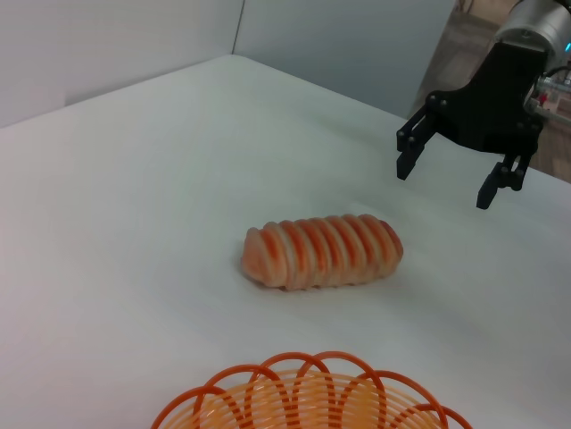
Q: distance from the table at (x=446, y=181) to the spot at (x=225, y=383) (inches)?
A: 17.0 in
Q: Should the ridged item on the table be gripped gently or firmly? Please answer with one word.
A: Gently
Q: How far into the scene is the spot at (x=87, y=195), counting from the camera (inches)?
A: 17.3 in
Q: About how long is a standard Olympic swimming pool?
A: An Olympic swimming pool is 50 metres long.
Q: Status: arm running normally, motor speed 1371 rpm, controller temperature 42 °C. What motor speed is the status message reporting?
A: 1371 rpm
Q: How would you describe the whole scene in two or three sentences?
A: A pale tabletop holds a ridged, sausage-shaped item in shades of orange and brown. The looped rim of an orange woven basket shows in the foreground, and a black gripper on a robot arm reaches in from the upper right. Pale upright panels stand behind the table.
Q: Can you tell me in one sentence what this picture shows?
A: A ridged, orange-brown sausage-like item lies on a white surface between an orange woven basket and a black robot gripper.
